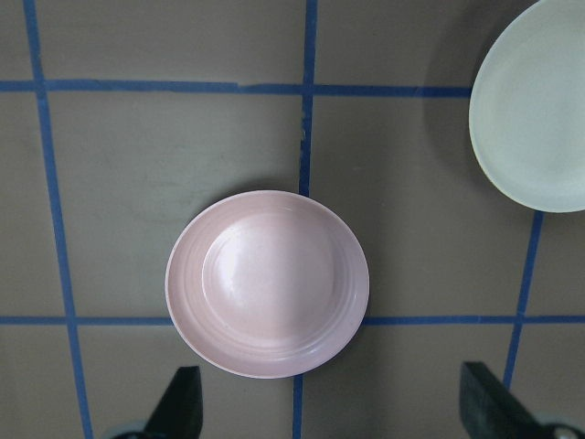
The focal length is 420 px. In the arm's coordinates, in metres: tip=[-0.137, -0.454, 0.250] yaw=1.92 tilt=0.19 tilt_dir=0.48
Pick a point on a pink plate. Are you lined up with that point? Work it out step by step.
Pink plate: at (267, 285)
Spot straight below the gripper: (300, 201)
Error right in the image ≈ -0.035 m
Error up in the image ≈ -0.095 m
Image right, in the arm's axes = (cos(yaw), sin(yaw)) = (cos(1.92), sin(1.92)) = (-0.342, 0.940)
Image up, in the arm's axes = (-sin(yaw), cos(yaw)) = (-0.940, -0.342)
Move = error right * image right + error up * image up = -0.035 * (-0.342, 0.940) + (-0.095) * (-0.940, -0.342) = (0.101, 0.000) m
Goal = tip + move = (-0.137, -0.454) + (0.101, 0.000) = (-0.036, -0.454) m
Distance to move = sqrt(0.101^2 + 0.000^2) = 0.101 m
Lined up (within 0.02 m)? 0.101 >= 0.02, so no
